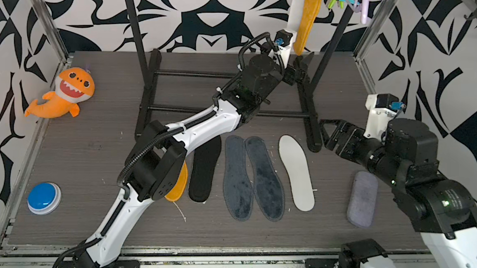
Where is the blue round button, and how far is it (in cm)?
(45, 196), 86.3 cm
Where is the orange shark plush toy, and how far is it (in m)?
(72, 85), 1.025 m
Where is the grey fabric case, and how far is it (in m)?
(363, 202), 0.837 m
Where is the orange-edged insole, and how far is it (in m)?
(293, 154), 0.960 m
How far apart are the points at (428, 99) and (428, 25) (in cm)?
21.8
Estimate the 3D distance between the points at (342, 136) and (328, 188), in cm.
35.0
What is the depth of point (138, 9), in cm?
112.2
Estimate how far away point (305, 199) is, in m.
0.873
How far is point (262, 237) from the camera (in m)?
0.819
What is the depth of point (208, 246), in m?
0.801
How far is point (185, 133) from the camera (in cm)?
59.2
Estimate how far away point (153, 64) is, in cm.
116.4
